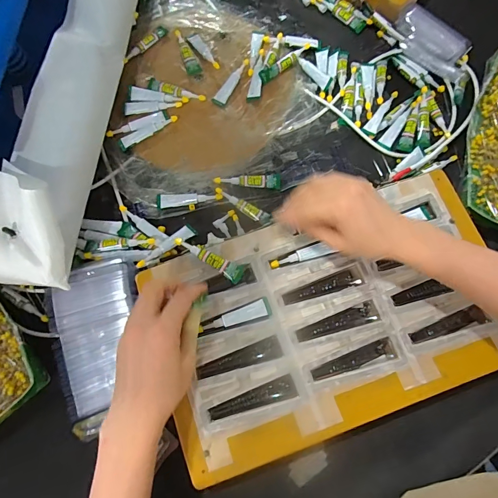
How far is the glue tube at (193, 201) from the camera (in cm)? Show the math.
Opposite edges: (157, 201), (221, 199)
Physical size ≈ 8.1 cm
Apparent size = √((221 - 157)² + (201 - 199)²) = 64 px
Focal length ≈ 360 px
Depth = focal length × physical size / apparent size = 360 × 8.1 / 64 = 45.6 cm
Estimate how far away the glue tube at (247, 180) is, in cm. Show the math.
Opposite edges: (215, 178), (281, 182)
Physical size ≈ 8.4 cm
Apparent size = √((281 - 215)² + (182 - 178)²) = 66 px
Depth = focal length × physical size / apparent size = 360 × 8.4 / 66 = 45.8 cm
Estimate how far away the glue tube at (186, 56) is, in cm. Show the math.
Opposite edges: (178, 30), (195, 77)
Physical size ≈ 7.0 cm
Apparent size = √((195 - 178)² + (77 - 30)²) = 50 px
Depth = focal length × physical size / apparent size = 360 × 7.0 / 50 = 50.4 cm
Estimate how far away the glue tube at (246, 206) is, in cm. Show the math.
Opposite edges: (215, 191), (270, 221)
Physical size ≈ 7.8 cm
Apparent size = √((270 - 215)² + (221 - 191)²) = 63 px
Depth = focal length × physical size / apparent size = 360 × 7.8 / 63 = 44.6 cm
